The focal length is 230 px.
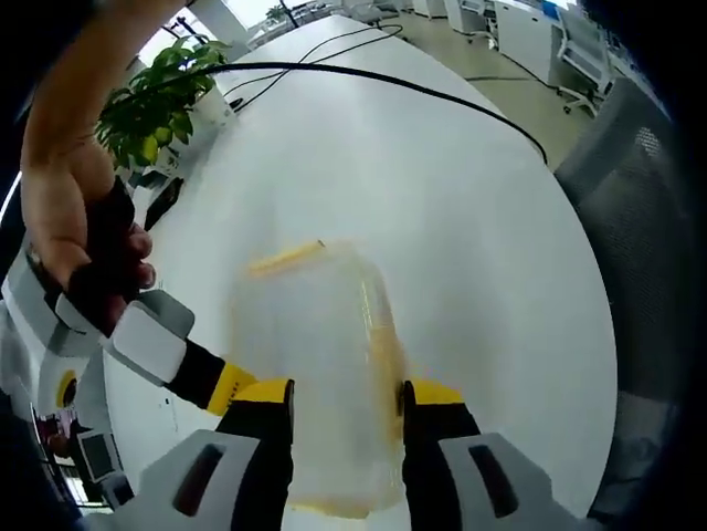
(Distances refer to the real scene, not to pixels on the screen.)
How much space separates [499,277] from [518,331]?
0.158 feet

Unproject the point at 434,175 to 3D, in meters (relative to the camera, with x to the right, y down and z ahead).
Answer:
(0.086, -0.100, 0.212)

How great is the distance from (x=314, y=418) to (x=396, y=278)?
145 millimetres

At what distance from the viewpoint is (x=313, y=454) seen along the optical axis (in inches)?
6.64

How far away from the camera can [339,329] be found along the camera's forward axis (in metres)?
0.198

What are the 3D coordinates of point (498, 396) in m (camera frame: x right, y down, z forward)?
(0.118, 0.097, 0.138)

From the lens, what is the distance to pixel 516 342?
14.6 cm

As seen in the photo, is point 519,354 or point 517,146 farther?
point 517,146

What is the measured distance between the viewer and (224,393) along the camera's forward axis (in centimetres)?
8.4

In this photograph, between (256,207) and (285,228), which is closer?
(285,228)

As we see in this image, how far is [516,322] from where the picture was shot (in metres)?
0.150

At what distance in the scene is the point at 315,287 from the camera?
218 mm

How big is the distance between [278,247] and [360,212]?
0.096 m

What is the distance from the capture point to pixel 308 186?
0.260 metres

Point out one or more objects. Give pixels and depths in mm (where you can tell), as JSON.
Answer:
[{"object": "clear container", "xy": [315, 376]}, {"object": "yellow latch", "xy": [285, 259], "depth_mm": 238}, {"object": "white worktop", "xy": [464, 221], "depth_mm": 189}]

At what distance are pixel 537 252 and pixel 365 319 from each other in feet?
0.550

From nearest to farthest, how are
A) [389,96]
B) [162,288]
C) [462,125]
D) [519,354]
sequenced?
[519,354] < [462,125] < [389,96] < [162,288]

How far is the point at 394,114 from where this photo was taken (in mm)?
257
